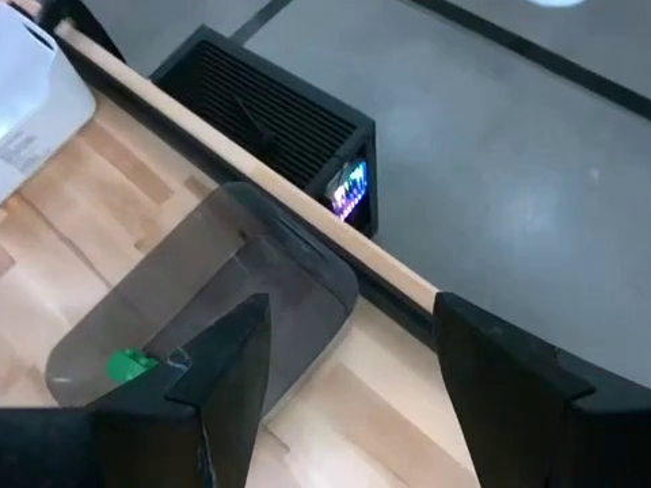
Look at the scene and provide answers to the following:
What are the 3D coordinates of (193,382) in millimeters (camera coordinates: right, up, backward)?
(-19, -20, -63)

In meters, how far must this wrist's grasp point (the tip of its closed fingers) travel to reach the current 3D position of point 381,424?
0.26

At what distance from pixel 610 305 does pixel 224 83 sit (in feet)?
3.58

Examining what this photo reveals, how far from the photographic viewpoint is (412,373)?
1.128 feet

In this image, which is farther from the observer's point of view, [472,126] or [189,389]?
[472,126]

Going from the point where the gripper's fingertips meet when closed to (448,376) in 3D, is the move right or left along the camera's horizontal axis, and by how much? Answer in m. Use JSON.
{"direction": "right", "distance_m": 0.018}

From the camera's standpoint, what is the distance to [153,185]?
43.6cm

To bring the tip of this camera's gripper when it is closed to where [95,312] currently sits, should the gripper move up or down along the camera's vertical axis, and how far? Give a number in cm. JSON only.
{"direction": "down", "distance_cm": 3.0}

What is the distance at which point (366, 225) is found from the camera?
3.699 feet

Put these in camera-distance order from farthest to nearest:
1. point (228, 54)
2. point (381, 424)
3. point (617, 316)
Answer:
point (617, 316)
point (228, 54)
point (381, 424)

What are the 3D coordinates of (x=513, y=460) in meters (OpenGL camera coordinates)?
(0.031, -0.036, -0.073)

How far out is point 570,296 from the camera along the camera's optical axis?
115.5 cm

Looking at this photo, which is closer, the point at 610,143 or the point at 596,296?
the point at 596,296

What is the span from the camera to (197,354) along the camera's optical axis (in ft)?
0.24

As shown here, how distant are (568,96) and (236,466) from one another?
159.2cm

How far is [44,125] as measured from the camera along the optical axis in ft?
1.43

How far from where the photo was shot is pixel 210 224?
0.35 m

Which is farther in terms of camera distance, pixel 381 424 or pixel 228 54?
pixel 228 54

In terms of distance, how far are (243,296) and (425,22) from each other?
1.50 meters

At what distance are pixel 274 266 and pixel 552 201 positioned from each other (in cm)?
111.4

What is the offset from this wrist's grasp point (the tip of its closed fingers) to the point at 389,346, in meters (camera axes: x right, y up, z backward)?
(0.042, -0.064, -0.244)

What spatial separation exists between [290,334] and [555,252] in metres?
1.06

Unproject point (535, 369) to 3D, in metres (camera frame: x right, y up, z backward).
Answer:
(0.032, -0.019, -0.068)

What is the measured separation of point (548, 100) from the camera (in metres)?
1.38

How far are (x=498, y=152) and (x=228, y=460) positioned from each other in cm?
140.1

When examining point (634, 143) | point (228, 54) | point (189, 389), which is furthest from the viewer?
point (634, 143)

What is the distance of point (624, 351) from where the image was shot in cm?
109.4
